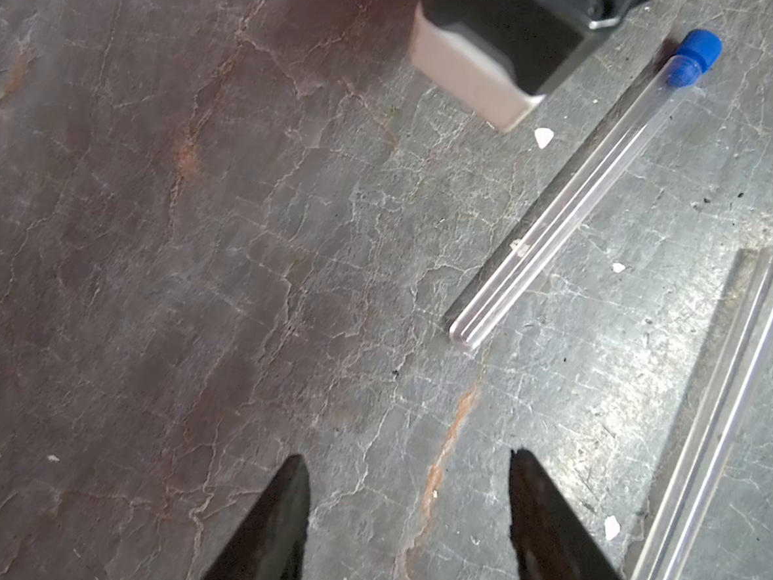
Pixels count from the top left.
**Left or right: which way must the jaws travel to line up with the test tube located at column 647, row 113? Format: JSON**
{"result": "right"}

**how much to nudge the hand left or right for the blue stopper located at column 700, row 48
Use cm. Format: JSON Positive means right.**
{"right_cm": 12.2}

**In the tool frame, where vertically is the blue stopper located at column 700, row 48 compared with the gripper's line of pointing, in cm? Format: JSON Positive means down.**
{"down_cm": -6.6}

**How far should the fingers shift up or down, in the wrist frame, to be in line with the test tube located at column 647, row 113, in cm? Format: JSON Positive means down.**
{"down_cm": -4.0}

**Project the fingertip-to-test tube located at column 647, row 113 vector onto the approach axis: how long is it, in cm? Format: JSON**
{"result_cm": 13.8}

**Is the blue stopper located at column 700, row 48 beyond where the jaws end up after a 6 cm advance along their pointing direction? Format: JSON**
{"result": true}

